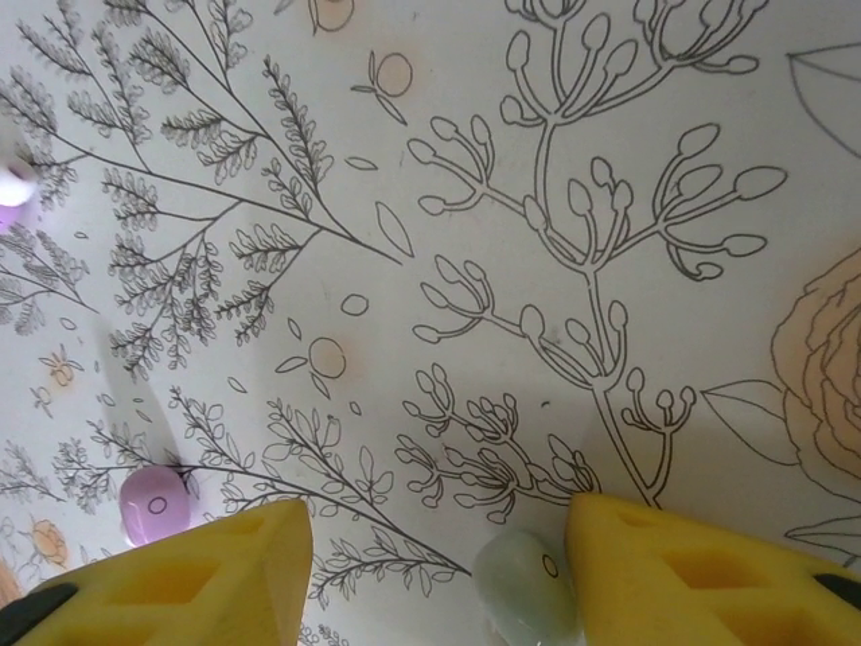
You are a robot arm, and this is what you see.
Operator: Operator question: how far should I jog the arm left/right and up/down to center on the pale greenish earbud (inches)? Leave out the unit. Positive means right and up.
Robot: (0.6, -0.5)
